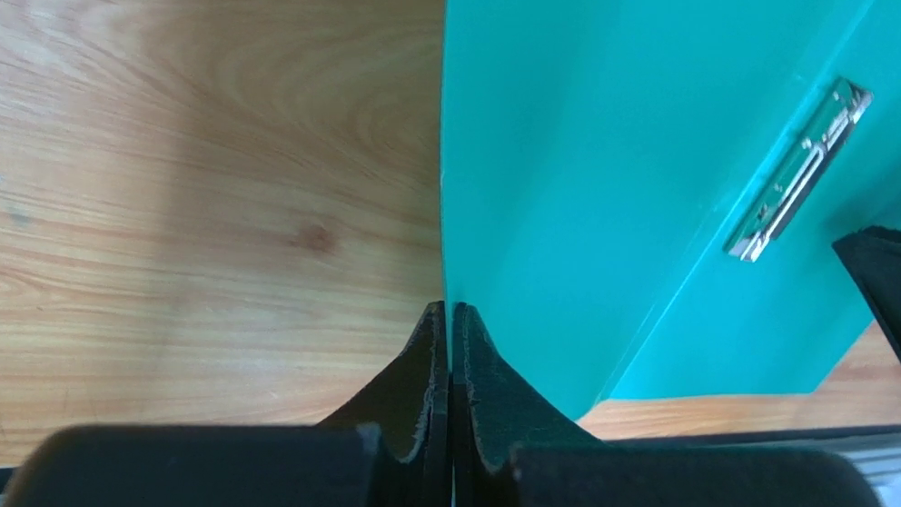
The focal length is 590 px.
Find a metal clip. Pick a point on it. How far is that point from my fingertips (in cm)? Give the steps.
Where the fingertips would meet: pixel (451, 320), depth ~ 14.9 cm
Metal clip: pixel (827, 131), depth ~ 28.7 cm
Ahead = object depth - fingertip depth = 28.7 - 14.9 = 13.8 cm
Right of the fingertips ~ 18.4 cm
Down from the fingertips ~ -7.5 cm
Distance = sqrt(ahead**2 + right**2 + down**2) = sqrt(13.8**2 + 18.4**2 + (-7.5)**2) = 24.2 cm
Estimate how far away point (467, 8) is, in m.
0.19
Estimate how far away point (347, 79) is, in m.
0.19
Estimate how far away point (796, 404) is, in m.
0.48
